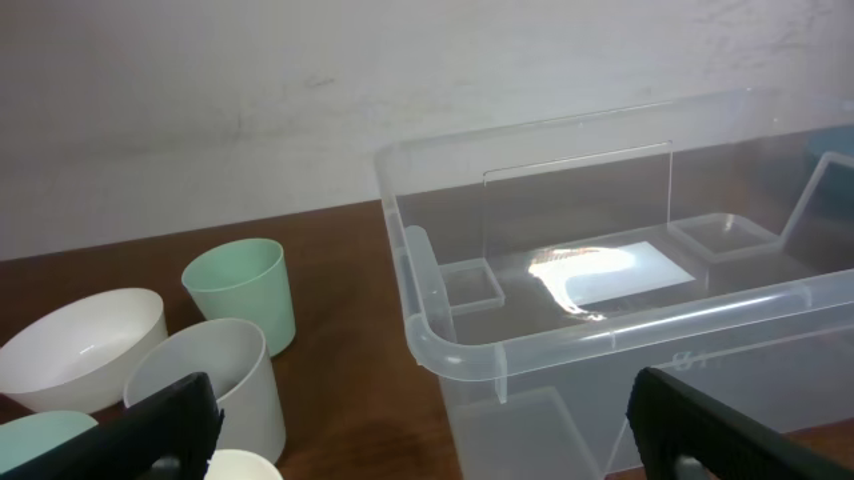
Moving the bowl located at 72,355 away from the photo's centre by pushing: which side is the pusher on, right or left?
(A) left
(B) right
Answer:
B
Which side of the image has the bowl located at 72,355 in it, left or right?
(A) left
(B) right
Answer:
A
